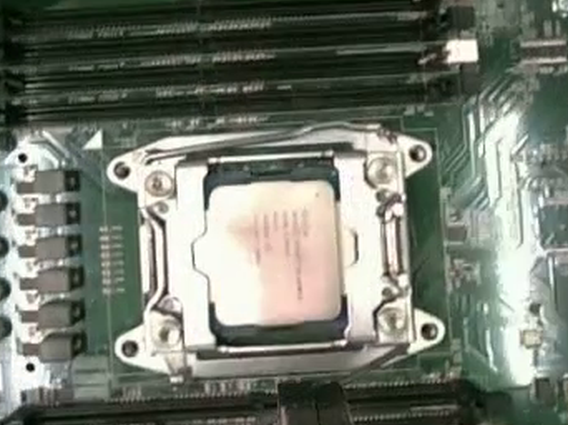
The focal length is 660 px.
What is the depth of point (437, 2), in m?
0.204
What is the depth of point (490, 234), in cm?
21.0
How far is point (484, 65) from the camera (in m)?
0.213
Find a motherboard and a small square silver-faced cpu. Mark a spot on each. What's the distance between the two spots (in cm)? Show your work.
Motherboard: at (57, 218), depth: about 20.3 cm
Small square silver-faced cpu: at (274, 243), depth: about 20.1 cm
Difference in the image plane: about 6.7 cm
Depth difference = 20.3 - 20.1 = 0.2 cm
Distance = sqrt(difference in the image plane^2 + depth difference^2) = sqrt(6.7^2 + 0.2^2) = 6.7 cm
